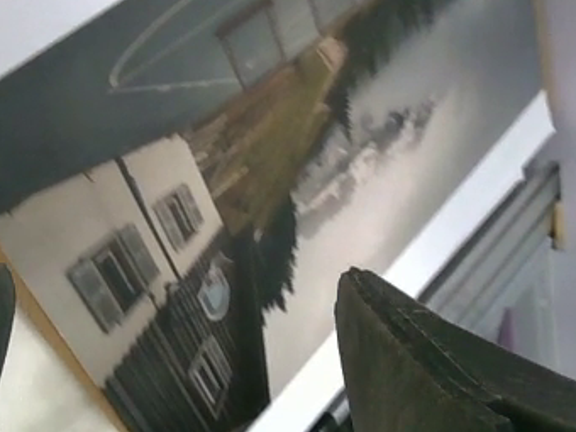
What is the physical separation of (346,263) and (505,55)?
0.639 feet

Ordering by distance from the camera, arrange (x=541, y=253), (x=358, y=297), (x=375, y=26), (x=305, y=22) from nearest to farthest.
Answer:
(x=358, y=297) < (x=305, y=22) < (x=375, y=26) < (x=541, y=253)

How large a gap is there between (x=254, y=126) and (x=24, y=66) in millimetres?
116

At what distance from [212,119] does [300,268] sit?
105 millimetres

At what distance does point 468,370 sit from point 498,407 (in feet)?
0.046

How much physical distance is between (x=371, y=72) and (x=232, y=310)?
0.484 feet

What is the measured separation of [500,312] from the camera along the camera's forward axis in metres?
0.569

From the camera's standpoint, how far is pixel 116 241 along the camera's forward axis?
260mm

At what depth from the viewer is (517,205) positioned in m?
0.543

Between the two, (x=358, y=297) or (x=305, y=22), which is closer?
(x=358, y=297)

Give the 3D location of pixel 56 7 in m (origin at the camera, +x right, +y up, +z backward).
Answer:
(-0.080, 0.072, -0.219)

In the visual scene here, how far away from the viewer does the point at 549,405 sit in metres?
0.077

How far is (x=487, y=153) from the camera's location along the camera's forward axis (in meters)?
0.476

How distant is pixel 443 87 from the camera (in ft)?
1.369

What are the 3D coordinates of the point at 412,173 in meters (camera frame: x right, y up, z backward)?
(0.074, 0.026, -0.413)

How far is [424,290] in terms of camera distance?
1.529 ft

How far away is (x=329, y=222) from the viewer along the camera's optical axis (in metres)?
0.362

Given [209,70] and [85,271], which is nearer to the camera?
[85,271]

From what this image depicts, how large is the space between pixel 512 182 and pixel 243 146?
0.949ft

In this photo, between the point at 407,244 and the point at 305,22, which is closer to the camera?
the point at 305,22

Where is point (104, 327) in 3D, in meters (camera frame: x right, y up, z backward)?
(-0.075, -0.046, -0.264)

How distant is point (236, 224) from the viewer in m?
0.309

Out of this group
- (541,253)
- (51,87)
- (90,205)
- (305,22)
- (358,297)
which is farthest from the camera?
(541,253)
